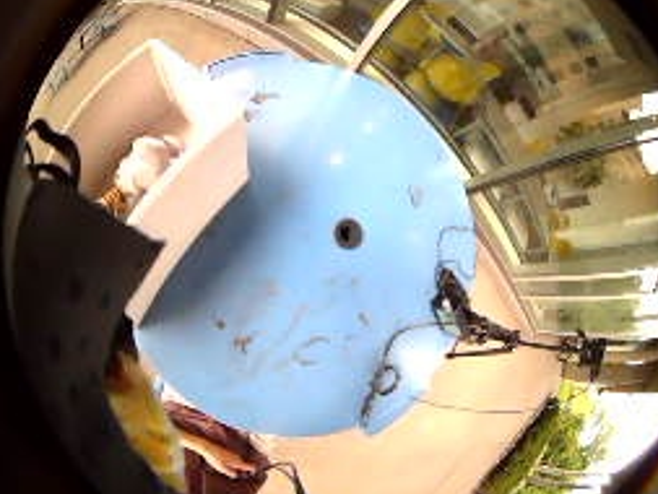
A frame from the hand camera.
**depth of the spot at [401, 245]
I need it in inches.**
around 18.3 inches

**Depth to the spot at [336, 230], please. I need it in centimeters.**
around 42.6 centimeters

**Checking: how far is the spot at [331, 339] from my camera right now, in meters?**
around 0.404 meters

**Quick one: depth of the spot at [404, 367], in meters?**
around 0.446 meters

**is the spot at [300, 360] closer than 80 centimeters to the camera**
yes

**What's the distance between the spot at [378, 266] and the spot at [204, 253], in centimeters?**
around 37.4 centimeters

